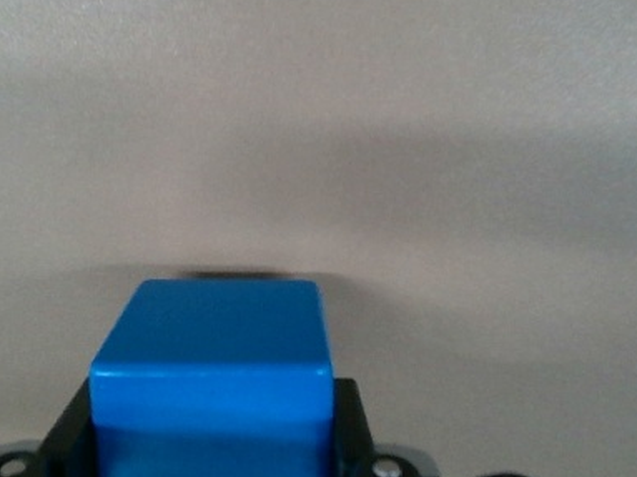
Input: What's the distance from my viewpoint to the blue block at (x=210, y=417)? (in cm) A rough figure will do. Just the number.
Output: 13
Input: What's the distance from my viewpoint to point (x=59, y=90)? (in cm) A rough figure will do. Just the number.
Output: 17
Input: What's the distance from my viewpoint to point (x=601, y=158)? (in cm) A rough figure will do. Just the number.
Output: 19
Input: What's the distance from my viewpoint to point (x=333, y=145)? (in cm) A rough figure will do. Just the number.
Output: 18
